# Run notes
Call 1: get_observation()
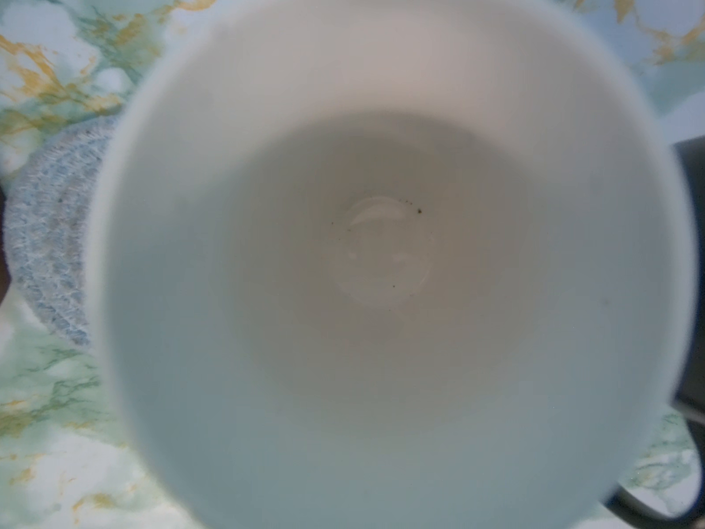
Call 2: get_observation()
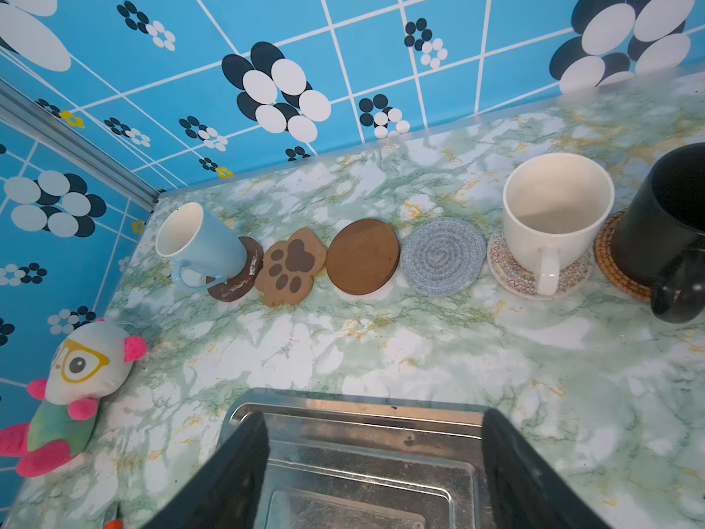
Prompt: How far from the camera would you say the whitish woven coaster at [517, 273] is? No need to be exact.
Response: 13 inches

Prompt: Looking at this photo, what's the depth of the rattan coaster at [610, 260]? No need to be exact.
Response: 12 inches

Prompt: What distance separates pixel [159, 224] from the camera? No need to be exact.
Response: 28 inches

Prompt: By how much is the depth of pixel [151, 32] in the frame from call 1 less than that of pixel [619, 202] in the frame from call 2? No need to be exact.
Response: 7 inches

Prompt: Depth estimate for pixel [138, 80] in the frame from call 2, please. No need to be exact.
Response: 20 inches

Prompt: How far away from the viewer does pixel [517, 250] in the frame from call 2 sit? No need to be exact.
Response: 11 inches

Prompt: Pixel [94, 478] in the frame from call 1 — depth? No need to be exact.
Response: 6 inches

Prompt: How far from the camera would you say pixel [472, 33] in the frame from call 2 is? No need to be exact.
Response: 16 inches

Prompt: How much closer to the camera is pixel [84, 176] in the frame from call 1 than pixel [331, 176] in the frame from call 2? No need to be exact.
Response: 16 inches

